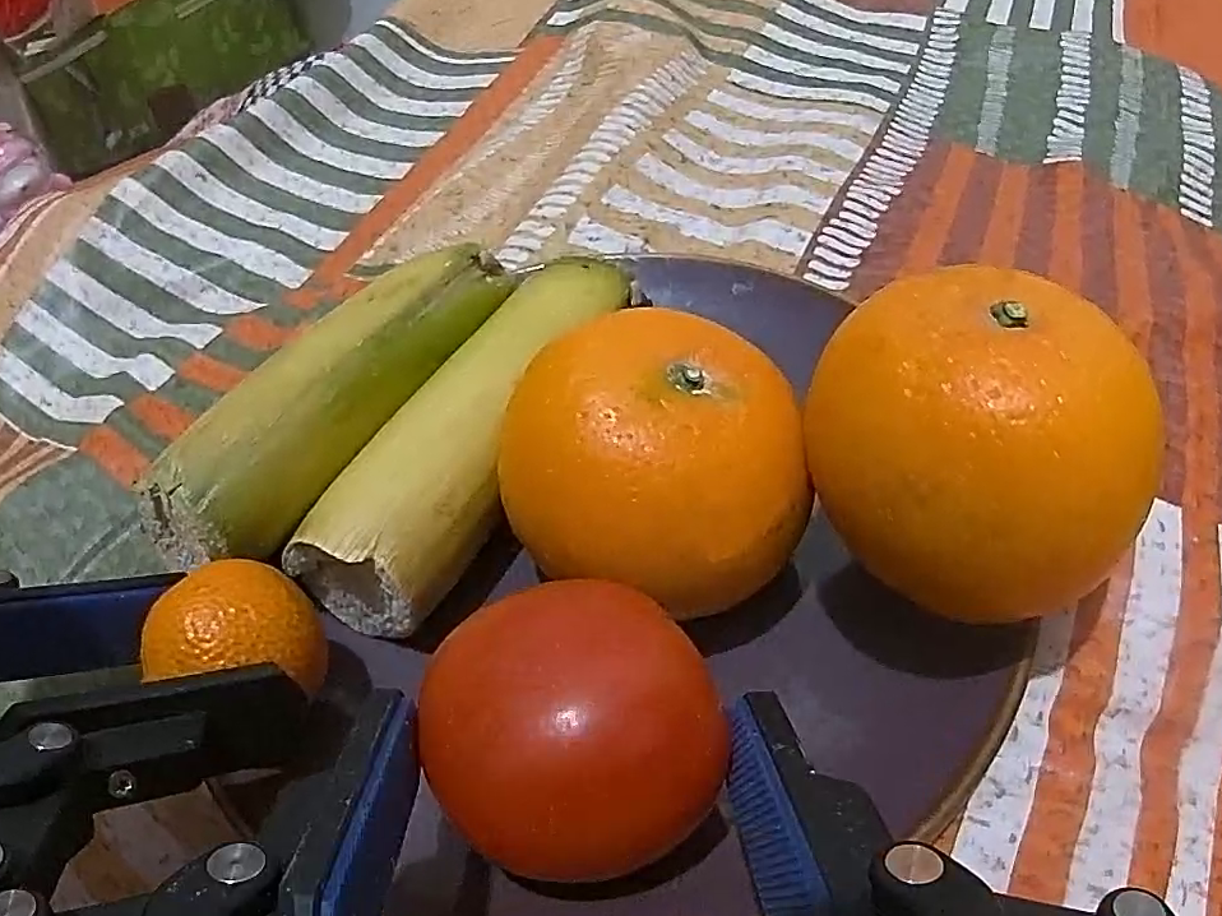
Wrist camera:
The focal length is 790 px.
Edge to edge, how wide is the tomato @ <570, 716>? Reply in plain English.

Looks like 44 mm.

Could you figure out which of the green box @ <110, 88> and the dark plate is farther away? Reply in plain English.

The green box is further away.

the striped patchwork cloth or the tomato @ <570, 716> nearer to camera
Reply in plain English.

The tomato, I think.

